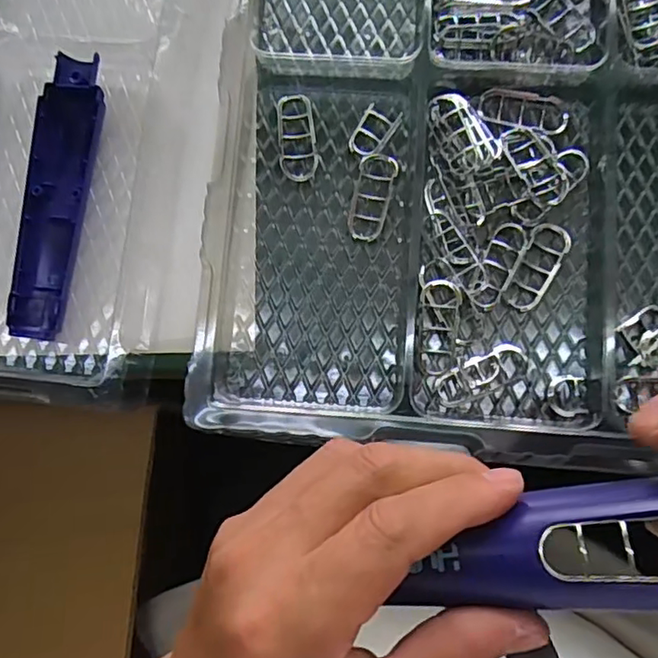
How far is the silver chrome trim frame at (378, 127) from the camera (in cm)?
33.8
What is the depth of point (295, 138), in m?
0.33
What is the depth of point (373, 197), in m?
0.33
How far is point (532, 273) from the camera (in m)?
0.32
